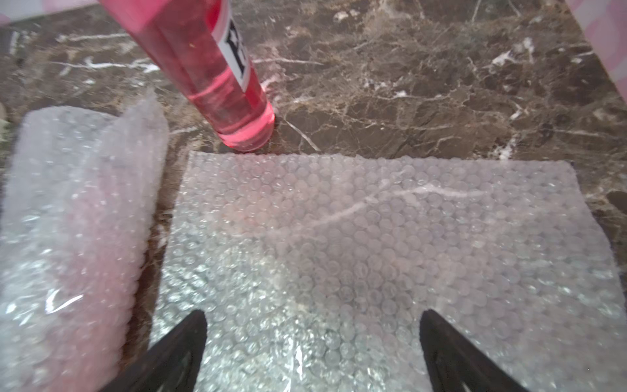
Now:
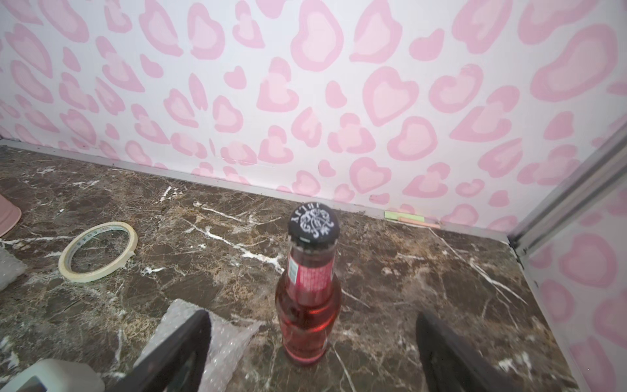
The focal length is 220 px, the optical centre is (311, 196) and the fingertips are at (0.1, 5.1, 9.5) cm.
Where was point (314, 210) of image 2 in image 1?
out of view
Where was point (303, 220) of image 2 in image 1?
out of view
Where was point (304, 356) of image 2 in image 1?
[235, 127]
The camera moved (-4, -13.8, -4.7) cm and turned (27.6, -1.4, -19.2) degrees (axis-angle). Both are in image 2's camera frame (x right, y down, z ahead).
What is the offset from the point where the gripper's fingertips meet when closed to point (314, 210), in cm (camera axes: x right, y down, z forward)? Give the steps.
In image 1: out of view, so can't triangulate
Depth by eye ≈ 11.9 cm
Right of the camera = (x − centre x) × depth ÷ focal length = (314 − 311) × 11.9 ÷ 220 = 0.2 cm
Down from the camera = (y − centre y) × depth ÷ focal length = (210 − 196) × 11.9 ÷ 220 = 0.8 cm
Offset = (right, down, depth) − fingertips = (0.2, 0.8, 11.9) − (0.1, 5.1, 9.5) = (0.1, -4.3, 2.4) cm
If I closed now, would that point be between the fingertips? no
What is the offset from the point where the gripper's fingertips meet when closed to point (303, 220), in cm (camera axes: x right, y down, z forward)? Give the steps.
In image 1: out of view, so can't triangulate
Depth by eye ≈ 11.4 cm
Right of the camera = (x − centre x) × depth ÷ focal length = (303 − 311) × 11.4 ÷ 220 = -0.4 cm
Down from the camera = (y − centre y) × depth ÷ focal length = (220 − 196) × 11.4 ÷ 220 = 1.2 cm
Offset = (right, down, depth) − fingertips = (-0.4, 1.2, 11.4) − (0.1, 5.1, 9.5) = (-0.5, -3.9, 1.9) cm
If I closed now, would that point be between the fingertips? no
